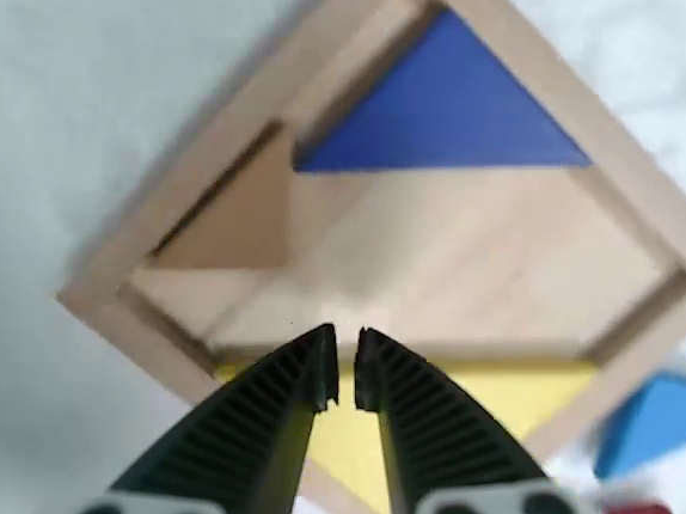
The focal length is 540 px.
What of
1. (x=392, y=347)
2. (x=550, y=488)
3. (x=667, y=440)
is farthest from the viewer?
(x=667, y=440)

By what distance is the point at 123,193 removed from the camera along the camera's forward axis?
12.8 cm

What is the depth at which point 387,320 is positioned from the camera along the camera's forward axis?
0.137 m

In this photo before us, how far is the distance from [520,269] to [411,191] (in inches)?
1.34

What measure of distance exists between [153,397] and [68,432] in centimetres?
2.4

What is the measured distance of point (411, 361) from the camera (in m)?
0.110

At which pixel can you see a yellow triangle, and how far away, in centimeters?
(531, 393), 13.7 centimeters

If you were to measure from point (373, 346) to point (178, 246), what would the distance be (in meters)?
0.052

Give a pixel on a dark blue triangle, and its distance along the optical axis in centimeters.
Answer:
[445,105], 12.1 centimeters

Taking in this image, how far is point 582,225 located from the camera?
132 millimetres

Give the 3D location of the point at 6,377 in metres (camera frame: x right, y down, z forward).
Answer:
(-0.085, 0.030, 0.139)

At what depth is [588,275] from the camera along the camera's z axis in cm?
13.5

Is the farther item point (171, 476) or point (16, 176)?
point (16, 176)

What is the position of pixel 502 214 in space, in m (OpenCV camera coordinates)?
(0.039, -0.010, 0.131)

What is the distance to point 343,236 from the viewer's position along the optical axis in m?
0.132

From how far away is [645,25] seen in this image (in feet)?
0.399

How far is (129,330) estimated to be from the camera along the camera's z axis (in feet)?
0.442

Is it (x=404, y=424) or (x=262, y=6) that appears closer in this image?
(x=404, y=424)

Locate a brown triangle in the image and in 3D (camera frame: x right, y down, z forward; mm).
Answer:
(237, 220), at (-25, -9, 128)
